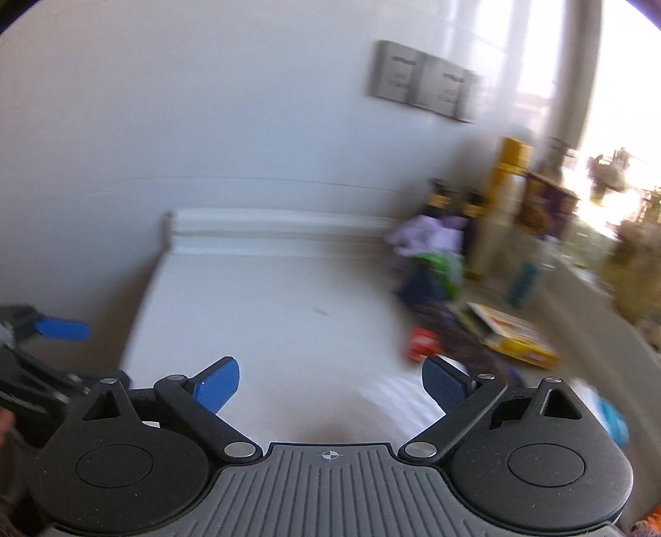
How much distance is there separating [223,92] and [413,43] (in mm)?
271

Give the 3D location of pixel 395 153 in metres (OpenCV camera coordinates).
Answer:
(0.095, -0.200, 0.420)

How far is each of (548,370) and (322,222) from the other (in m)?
0.390

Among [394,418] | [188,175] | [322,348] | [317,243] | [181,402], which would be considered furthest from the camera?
[317,243]

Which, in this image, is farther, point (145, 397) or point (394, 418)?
point (394, 418)

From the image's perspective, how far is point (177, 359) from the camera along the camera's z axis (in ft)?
0.887

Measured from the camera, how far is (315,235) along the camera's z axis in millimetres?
461

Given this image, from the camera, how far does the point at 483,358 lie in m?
0.284

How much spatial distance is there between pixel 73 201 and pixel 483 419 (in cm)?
55.4

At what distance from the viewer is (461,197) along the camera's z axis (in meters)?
0.424

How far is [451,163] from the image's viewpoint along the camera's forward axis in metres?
0.444

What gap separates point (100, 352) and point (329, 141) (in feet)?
1.997

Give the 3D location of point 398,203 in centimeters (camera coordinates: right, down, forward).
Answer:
(10.6, -13.4, 47.1)

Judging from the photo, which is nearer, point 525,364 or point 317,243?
point 525,364

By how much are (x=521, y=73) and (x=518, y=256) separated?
1.073ft

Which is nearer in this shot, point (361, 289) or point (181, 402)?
point (181, 402)

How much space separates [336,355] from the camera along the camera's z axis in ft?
1.013

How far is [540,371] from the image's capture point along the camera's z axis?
329 millimetres

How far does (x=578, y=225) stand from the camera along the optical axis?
38.1 centimetres

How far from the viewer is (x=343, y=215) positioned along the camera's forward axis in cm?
46.4

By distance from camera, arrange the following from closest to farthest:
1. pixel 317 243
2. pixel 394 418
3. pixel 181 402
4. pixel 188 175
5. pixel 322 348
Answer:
1. pixel 181 402
2. pixel 394 418
3. pixel 322 348
4. pixel 188 175
5. pixel 317 243

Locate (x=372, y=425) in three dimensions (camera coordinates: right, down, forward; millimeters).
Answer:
(35, 118, 246)

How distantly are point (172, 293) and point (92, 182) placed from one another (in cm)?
23.2
